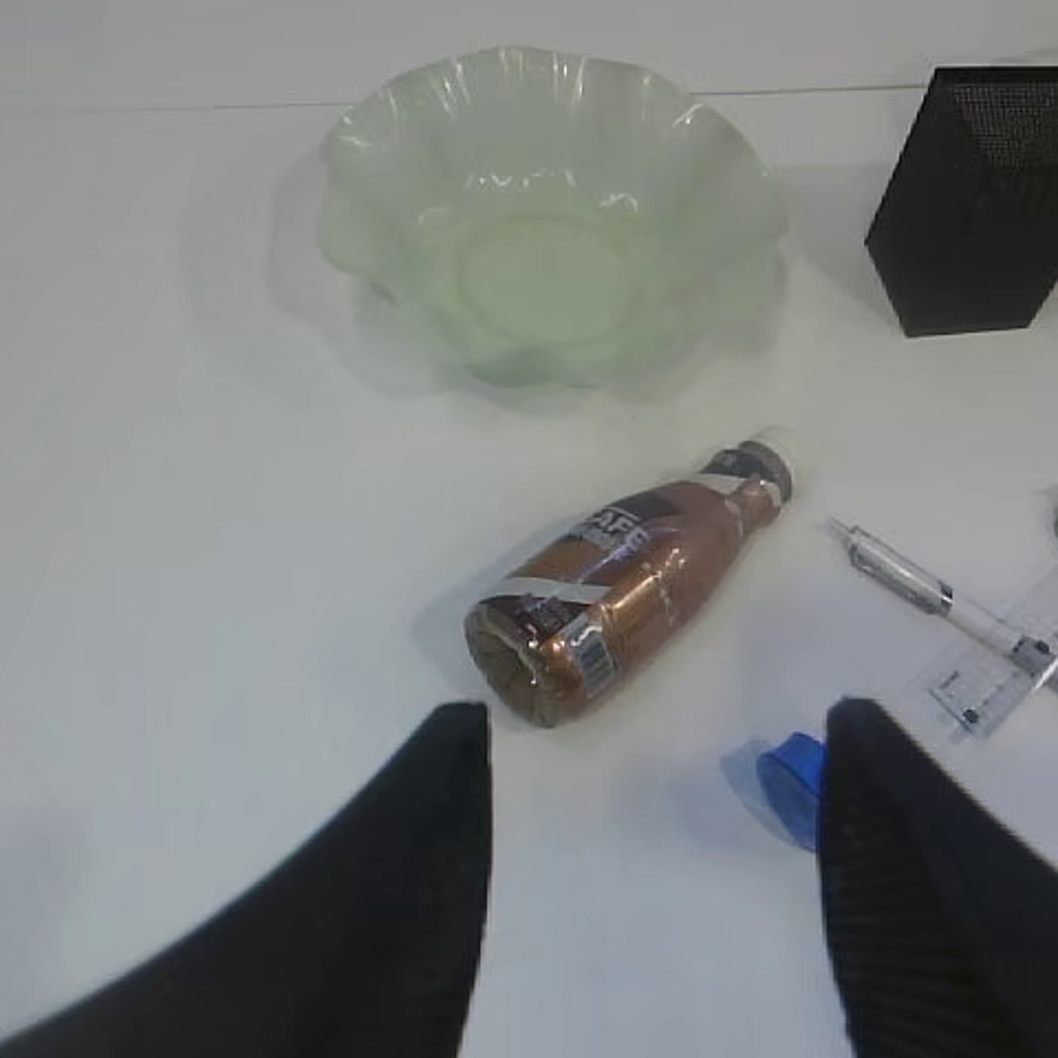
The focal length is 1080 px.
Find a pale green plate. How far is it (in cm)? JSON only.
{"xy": [580, 219], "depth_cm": 57.3}
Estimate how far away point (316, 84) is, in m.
0.604
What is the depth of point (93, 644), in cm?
41.1
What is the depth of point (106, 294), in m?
0.504
